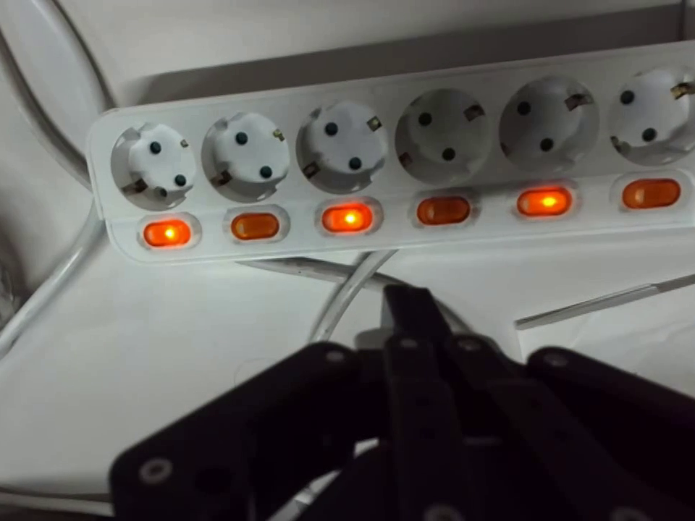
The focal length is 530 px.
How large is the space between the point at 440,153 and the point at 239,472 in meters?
0.186

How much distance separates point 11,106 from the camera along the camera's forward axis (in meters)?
0.256

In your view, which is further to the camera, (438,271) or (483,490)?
(438,271)

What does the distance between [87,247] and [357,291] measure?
0.150 meters

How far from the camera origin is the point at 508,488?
3.45 inches

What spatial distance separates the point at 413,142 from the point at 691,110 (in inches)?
4.37

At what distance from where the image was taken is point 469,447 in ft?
0.311

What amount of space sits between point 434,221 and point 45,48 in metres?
0.200

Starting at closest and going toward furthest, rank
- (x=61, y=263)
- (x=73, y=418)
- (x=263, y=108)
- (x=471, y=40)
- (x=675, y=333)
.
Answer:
1. (x=263, y=108)
2. (x=471, y=40)
3. (x=61, y=263)
4. (x=675, y=333)
5. (x=73, y=418)

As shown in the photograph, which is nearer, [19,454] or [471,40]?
[471,40]

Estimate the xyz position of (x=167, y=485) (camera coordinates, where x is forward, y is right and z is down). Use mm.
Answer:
(81, -28, 35)

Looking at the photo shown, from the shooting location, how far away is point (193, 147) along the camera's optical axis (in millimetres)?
226

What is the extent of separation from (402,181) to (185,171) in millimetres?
100

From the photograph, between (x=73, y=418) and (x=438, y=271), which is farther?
(x=73, y=418)

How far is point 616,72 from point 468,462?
189mm

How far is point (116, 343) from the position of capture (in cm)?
31.3

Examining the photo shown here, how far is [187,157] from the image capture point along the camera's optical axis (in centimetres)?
24.1

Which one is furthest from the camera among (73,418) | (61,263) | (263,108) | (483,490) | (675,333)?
(73,418)

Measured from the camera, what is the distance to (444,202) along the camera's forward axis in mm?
233

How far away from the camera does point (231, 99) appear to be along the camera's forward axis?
0.219 metres

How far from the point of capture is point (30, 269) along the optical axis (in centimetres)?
29.3

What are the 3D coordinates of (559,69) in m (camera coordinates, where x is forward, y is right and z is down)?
(0.215, 0.083, -0.075)

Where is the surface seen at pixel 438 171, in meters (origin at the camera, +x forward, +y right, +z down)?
(0.237, 0.040, -0.039)
